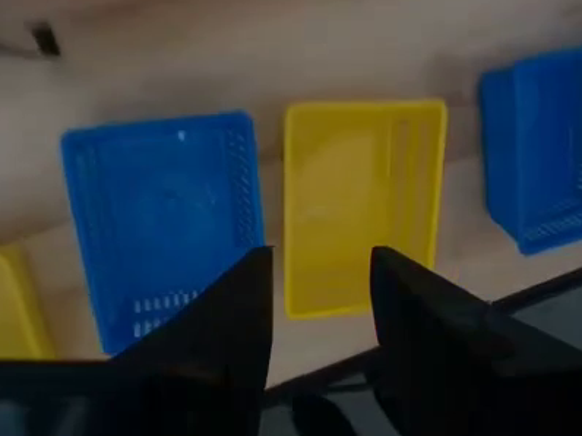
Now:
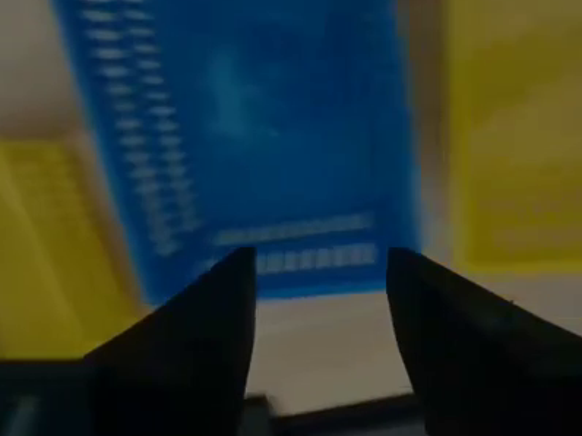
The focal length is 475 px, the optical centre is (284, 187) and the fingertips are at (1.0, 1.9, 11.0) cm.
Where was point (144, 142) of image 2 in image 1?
[101, 246]
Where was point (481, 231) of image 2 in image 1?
[298, 298]
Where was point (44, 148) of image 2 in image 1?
[13, 254]
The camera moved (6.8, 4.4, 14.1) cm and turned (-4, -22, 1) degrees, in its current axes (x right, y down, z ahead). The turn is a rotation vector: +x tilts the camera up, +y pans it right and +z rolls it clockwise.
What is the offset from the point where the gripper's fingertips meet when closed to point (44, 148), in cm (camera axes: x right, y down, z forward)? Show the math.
In image 1: (13, 254)
Lens distortion: small
With the camera's turn undone = (13, 254) rotated by (4, 22, -1) degrees = (222, 217)
Parallax in x = 222 - 44 = 178 px
Pixels from centre = 222 - 284 = -62 px
Depth = (focal length × move right - pixels from centre × move ahead) / parallax = (475 × 6.8 - (-62) × 14.1) / 178 = (3230 - (-874.2)) / 178 = 4104.2 / 178 = 23.1 cm
Right of the camera = (x - centre x) × depth / focal length = (44 - 284) × 23.1 / 475 = -11.7 cm
Down from the camera = (y - centre y) × depth / focal length = (148 - 187) × 23.1 / 475 = -1.9 cm
From the fingertips = (right, down, depth) - fingertips = (-11.7, -1.9, 23.1) - (1.0, 1.9, 11.0) = (-12.7, -3.8, 12.1) cm
If I closed now, would that point be between the fingertips? no
